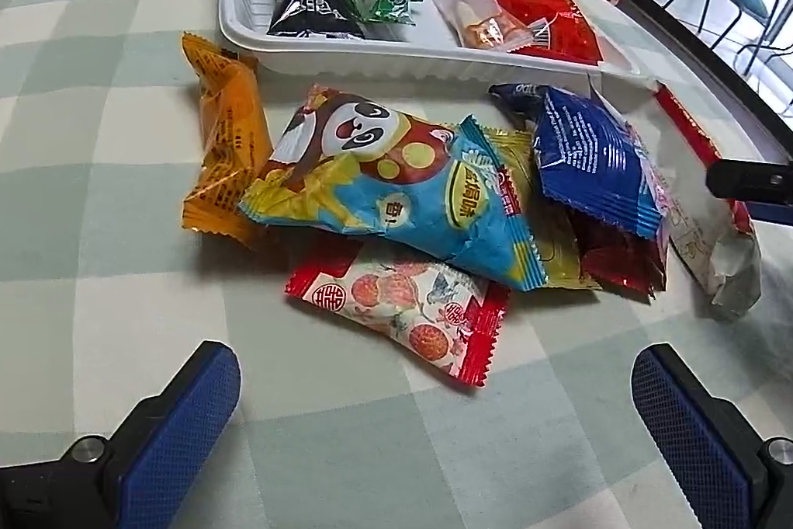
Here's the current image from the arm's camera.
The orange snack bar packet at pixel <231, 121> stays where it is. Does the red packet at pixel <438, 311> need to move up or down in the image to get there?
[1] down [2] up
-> [2]
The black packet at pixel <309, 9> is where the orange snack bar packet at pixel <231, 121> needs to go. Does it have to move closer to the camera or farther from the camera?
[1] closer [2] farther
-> [2]
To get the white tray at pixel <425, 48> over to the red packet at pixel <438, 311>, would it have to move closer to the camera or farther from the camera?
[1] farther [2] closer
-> [2]
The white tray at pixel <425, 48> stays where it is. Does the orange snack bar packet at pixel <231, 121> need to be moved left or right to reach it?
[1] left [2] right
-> [2]
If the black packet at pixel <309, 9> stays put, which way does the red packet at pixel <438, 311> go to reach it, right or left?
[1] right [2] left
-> [2]
